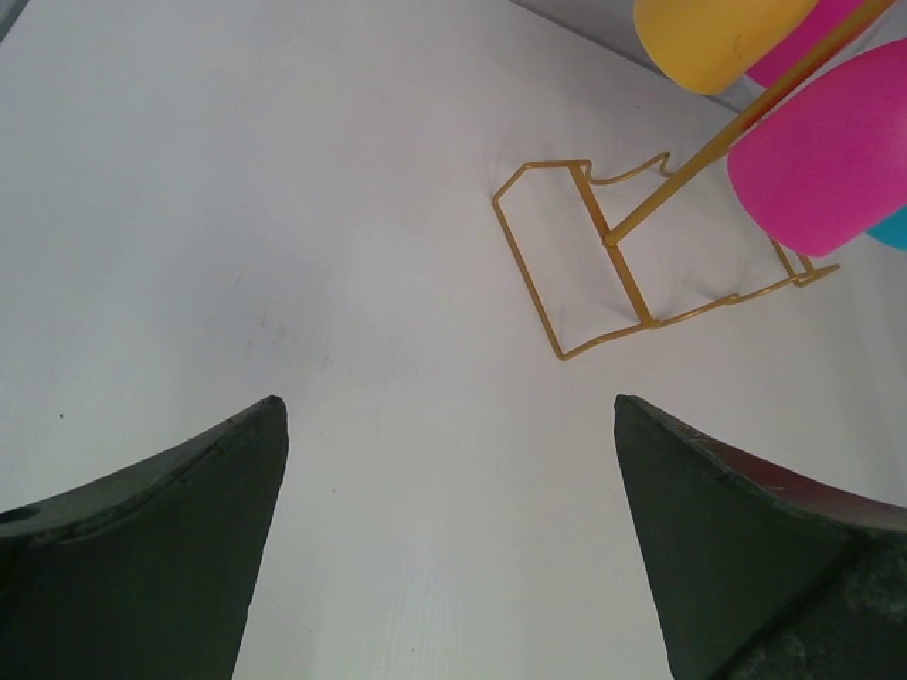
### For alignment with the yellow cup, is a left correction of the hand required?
nope

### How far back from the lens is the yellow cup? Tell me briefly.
Around 30.5 centimetres.

